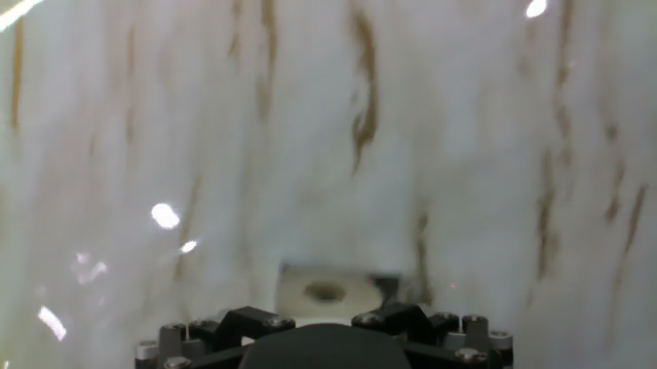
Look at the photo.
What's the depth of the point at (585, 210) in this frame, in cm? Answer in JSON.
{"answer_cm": 33}
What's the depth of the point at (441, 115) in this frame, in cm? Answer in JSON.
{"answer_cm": 33}
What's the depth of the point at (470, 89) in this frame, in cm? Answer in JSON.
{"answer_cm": 33}
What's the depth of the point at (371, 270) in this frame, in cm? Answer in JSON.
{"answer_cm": 35}
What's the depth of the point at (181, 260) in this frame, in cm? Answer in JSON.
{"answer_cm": 37}
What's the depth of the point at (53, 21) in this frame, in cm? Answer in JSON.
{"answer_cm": 36}
